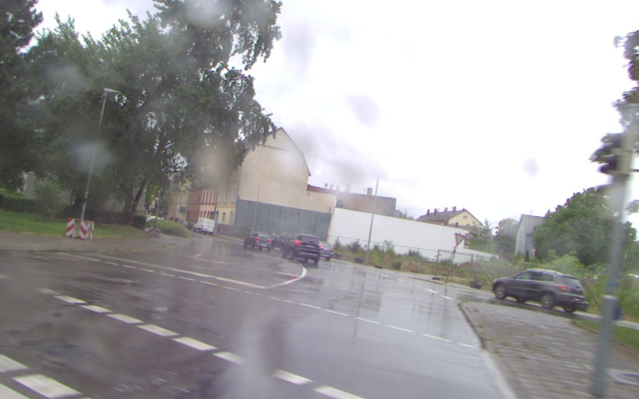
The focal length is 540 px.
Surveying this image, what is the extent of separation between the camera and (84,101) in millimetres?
34350

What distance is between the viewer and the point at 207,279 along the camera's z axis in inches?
529

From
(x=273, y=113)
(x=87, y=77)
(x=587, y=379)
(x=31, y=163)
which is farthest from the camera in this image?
(x=273, y=113)

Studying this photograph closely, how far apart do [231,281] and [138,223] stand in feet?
128

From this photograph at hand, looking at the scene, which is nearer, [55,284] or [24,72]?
[55,284]

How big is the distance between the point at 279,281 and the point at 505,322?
6.44 m

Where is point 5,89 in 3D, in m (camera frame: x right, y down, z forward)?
(-11.21, -3.74, 19.14)

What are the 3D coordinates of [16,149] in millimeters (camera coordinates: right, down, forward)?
(-12998, -2049, 22852)

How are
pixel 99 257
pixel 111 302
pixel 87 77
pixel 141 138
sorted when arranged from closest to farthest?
1. pixel 111 302
2. pixel 99 257
3. pixel 87 77
4. pixel 141 138

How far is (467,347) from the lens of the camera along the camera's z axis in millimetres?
9447

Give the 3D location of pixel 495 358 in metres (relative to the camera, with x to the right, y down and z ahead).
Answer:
(2.78, 2.43, 8.54)

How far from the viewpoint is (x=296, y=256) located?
3307cm

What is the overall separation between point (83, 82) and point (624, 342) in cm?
3268

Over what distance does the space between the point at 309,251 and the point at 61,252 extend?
18436 millimetres

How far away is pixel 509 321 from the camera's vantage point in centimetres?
1385

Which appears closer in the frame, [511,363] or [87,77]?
[511,363]

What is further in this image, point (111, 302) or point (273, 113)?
point (273, 113)

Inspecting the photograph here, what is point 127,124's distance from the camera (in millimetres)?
34841

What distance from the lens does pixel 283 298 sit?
1186 centimetres

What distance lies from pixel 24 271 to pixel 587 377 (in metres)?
10.1

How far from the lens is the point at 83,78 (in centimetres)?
3406

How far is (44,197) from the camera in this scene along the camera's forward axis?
27944mm

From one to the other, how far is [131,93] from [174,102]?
340 cm
